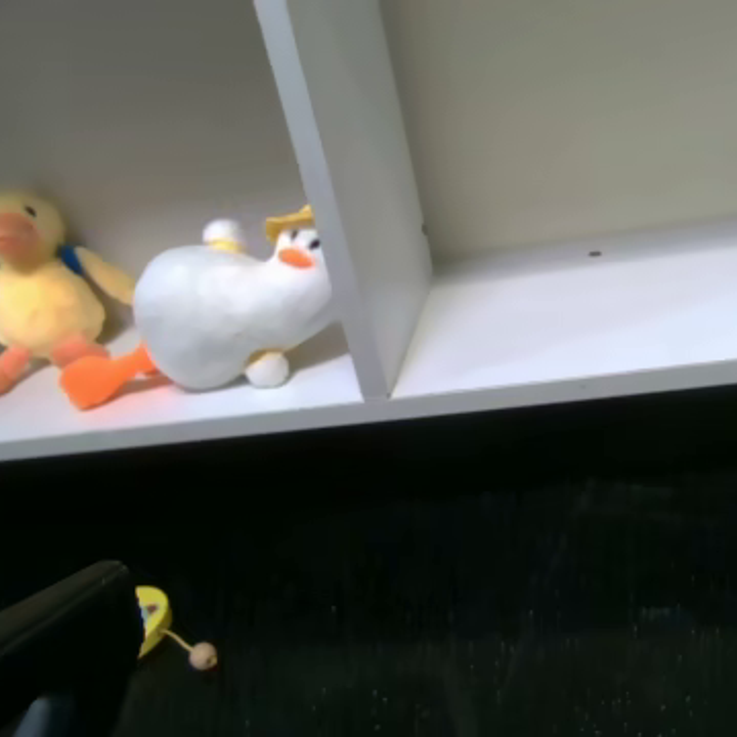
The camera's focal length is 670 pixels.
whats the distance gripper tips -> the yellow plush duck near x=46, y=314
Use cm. 42.3
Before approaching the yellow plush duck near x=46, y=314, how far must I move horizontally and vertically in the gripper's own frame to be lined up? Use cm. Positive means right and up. [-26.9, -9.3]
